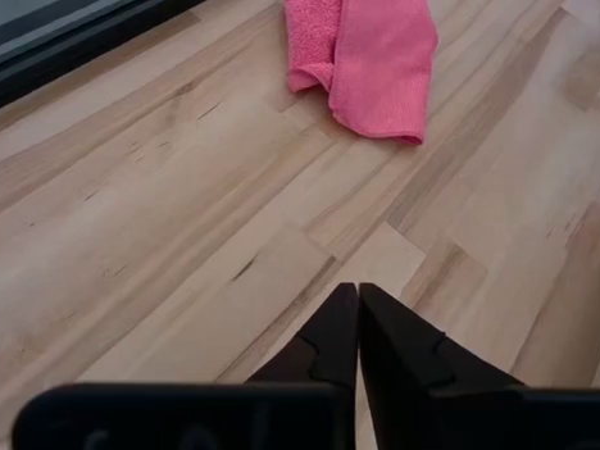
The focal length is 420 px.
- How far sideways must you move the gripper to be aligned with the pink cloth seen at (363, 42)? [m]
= 0.024 to the right
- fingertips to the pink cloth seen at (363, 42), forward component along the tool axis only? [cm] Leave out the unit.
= 29.3
